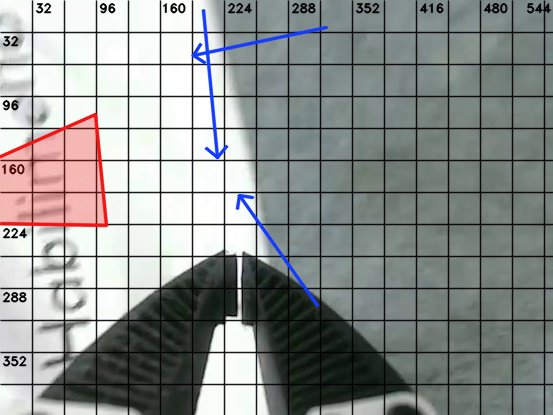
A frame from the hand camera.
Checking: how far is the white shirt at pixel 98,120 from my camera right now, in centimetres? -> 17.5
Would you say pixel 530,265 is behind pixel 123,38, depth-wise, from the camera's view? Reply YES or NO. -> YES
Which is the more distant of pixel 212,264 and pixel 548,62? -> pixel 548,62
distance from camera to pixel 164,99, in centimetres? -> 17.7
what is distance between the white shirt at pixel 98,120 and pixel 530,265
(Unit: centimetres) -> 19.4
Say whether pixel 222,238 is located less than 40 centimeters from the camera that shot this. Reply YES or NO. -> YES
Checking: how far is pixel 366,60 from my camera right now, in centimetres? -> 18.6
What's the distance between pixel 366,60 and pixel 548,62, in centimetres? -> 7.8
